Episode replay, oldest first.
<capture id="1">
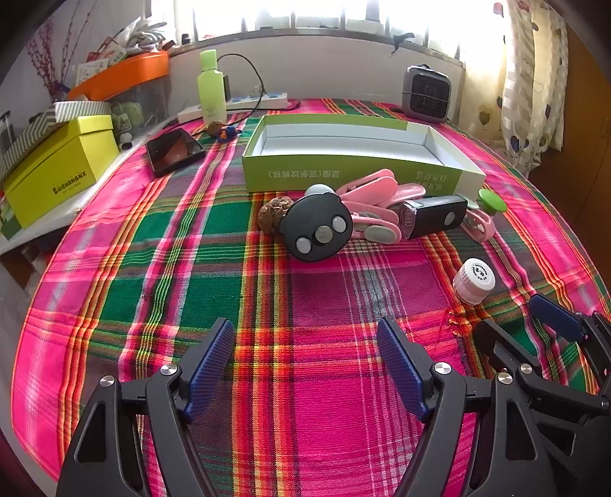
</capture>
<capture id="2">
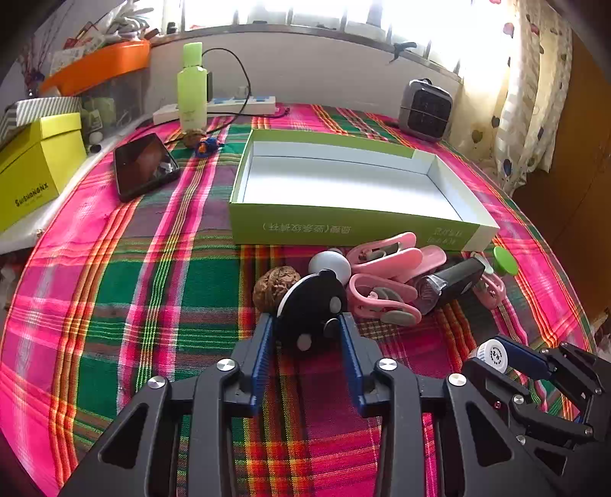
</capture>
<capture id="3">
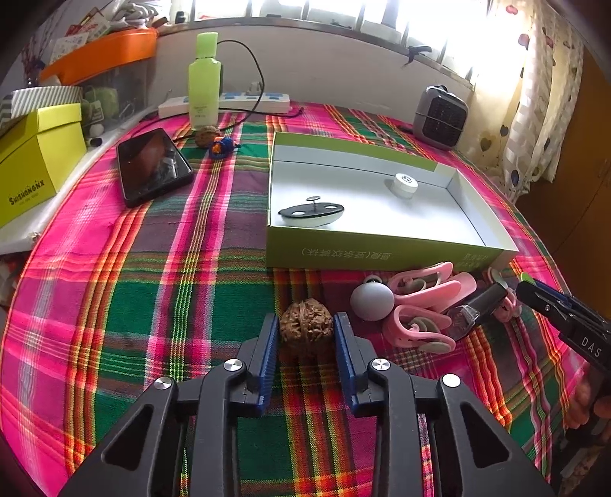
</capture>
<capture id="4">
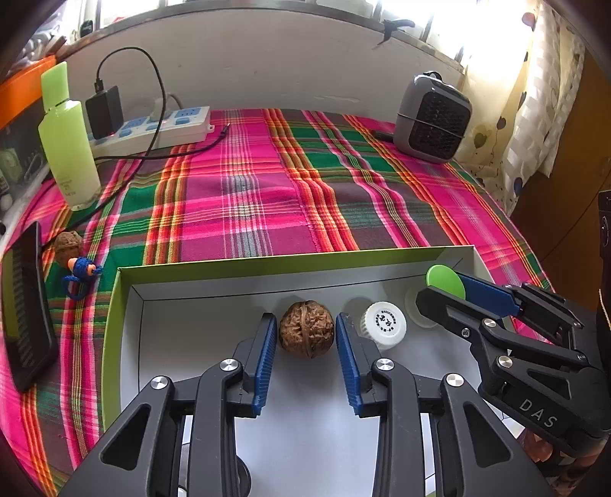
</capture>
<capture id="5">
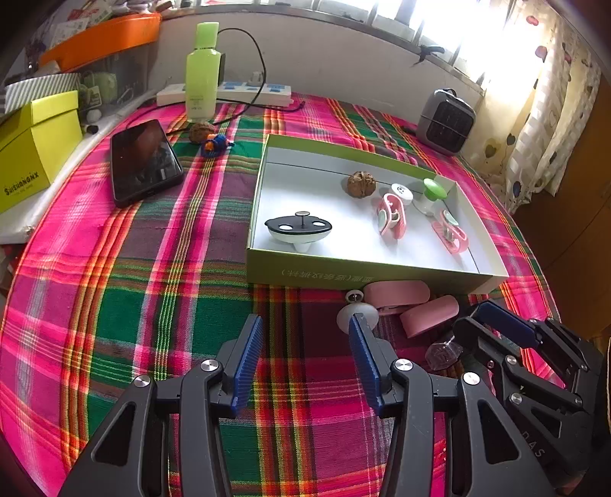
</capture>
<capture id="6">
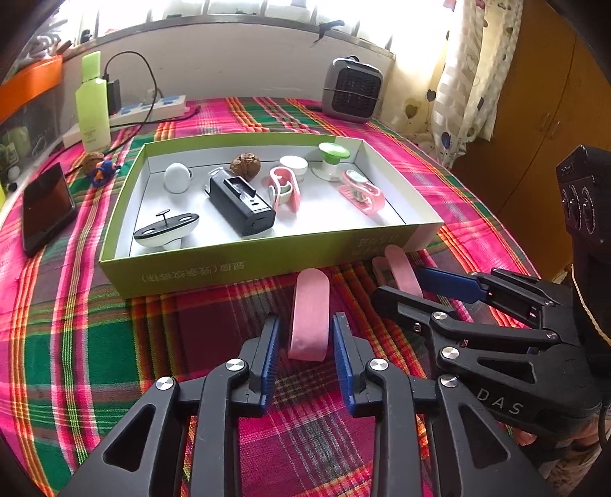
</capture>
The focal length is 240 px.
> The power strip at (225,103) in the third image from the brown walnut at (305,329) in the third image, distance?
Estimated: 412mm.
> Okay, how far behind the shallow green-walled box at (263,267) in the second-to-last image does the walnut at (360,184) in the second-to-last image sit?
The walnut at (360,184) in the second-to-last image is farther by 77mm.
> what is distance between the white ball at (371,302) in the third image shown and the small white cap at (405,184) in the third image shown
Roughly 152mm.
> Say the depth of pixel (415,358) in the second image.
Estimated at 123mm.
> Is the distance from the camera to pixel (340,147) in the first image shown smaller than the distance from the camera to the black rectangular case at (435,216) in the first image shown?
no
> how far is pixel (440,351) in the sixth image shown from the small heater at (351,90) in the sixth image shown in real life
My estimate is 464mm.
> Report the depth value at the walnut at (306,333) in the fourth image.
That's 106mm.
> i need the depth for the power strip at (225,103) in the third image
Somewhere near 335mm.
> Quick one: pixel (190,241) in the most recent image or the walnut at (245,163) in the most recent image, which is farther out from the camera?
My answer is the walnut at (245,163) in the most recent image.
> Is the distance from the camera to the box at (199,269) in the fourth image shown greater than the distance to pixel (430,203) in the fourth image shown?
no
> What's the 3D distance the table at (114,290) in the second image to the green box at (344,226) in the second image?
Close to 170mm.
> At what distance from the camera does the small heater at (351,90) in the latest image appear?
Around 362mm.
